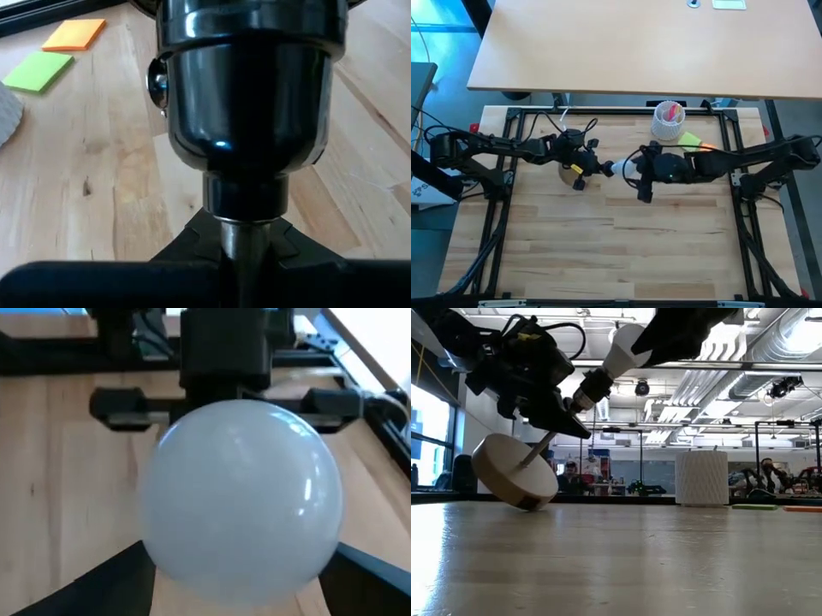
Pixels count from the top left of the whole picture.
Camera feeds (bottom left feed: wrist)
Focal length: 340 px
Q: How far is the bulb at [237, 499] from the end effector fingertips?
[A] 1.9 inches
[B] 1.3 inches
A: B
